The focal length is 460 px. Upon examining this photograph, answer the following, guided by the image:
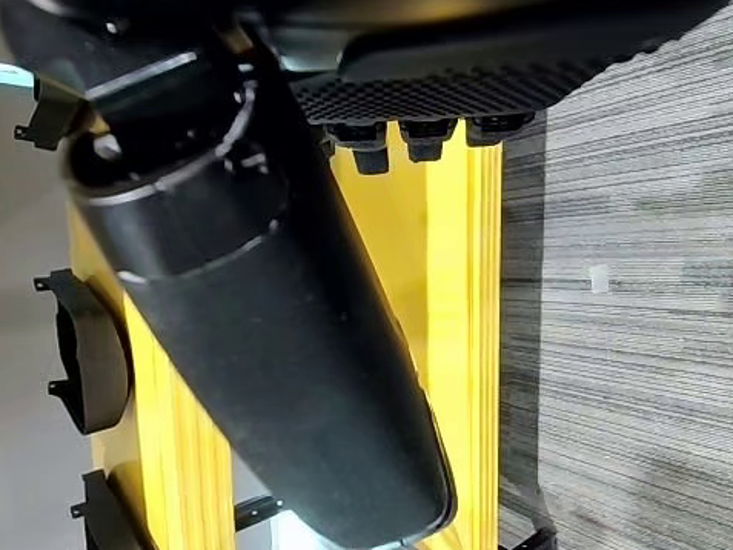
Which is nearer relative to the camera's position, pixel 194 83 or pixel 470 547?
pixel 194 83

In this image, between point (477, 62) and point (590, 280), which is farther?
point (590, 280)

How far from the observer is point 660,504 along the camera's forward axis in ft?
2.019

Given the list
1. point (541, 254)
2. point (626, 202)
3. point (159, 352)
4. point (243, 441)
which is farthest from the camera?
point (541, 254)

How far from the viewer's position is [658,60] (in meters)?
0.587

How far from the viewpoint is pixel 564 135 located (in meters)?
0.690

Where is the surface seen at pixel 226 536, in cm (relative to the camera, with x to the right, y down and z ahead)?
(-12.6, 23.6, 41.5)

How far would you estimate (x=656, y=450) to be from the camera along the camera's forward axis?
0.617 metres

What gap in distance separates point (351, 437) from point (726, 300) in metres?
0.643

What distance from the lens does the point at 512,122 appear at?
109 mm

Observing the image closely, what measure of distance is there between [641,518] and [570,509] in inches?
4.35

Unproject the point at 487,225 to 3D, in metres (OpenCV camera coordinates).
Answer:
(0.160, -0.067, 0.609)

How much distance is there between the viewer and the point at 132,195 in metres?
0.054

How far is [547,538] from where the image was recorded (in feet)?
2.406

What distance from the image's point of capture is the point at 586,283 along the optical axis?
681 millimetres

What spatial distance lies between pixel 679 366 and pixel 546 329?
19.1 centimetres

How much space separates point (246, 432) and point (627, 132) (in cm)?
69.6

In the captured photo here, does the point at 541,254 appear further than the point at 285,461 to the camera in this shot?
Yes

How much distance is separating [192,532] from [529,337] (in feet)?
1.868

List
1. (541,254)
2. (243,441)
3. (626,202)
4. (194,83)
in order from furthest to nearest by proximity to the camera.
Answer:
(541,254)
(626,202)
(243,441)
(194,83)

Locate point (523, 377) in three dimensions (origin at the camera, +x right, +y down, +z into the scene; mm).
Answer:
(266, 173, 774)

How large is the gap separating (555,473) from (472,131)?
0.765 metres

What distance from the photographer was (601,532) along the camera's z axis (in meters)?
0.681
